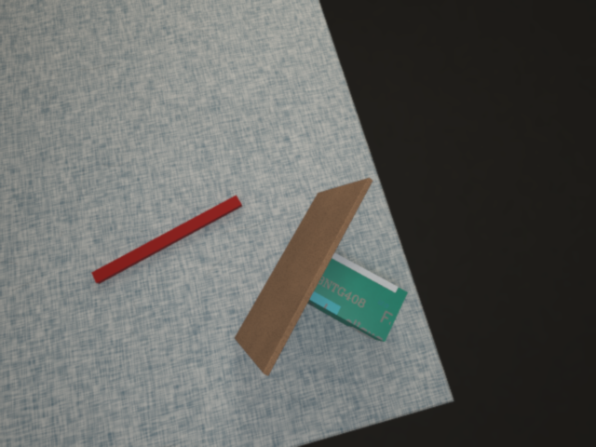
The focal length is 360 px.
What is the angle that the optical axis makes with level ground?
75°.
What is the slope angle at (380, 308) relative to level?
0°.
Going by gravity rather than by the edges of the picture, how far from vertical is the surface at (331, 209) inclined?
25°.
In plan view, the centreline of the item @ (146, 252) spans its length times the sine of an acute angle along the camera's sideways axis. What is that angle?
58°.
